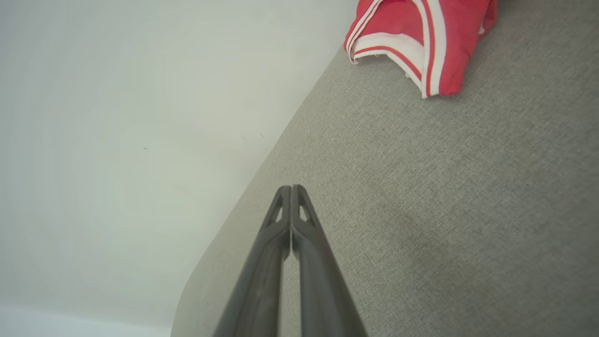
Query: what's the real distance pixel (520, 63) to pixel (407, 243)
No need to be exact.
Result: approximately 14 centimetres
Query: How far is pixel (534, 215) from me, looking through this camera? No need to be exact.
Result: approximately 12 centimetres
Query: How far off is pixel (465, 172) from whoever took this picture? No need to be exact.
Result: approximately 15 centimetres
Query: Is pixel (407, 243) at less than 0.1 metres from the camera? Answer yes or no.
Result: no
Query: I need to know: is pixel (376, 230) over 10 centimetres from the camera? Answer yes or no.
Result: yes
